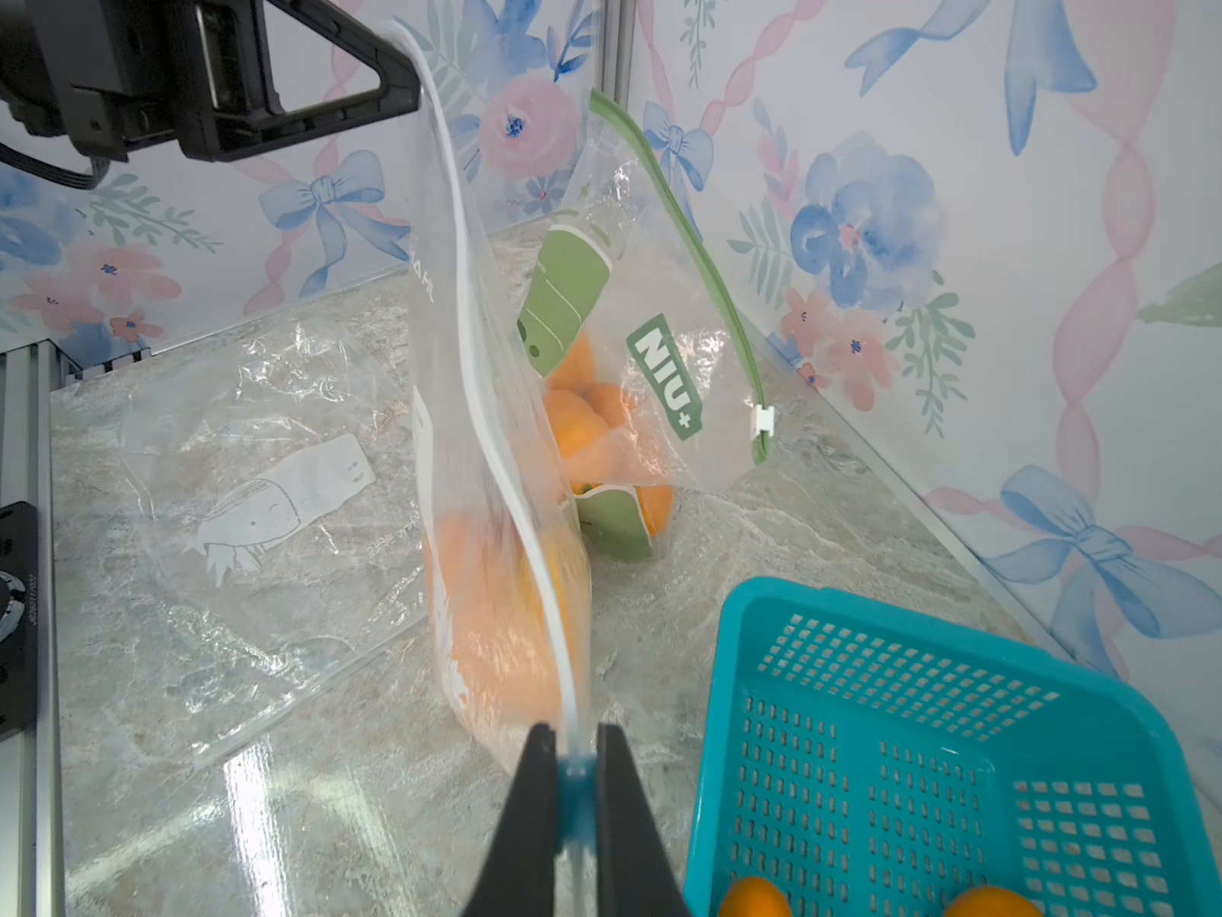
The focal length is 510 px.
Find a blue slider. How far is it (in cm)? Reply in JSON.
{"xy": [576, 781], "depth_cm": 8.3}
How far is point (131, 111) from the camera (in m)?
0.167
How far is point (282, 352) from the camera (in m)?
0.573
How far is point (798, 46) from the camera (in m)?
0.456
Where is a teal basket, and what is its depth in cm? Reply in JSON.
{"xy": [915, 627], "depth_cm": 33.8}
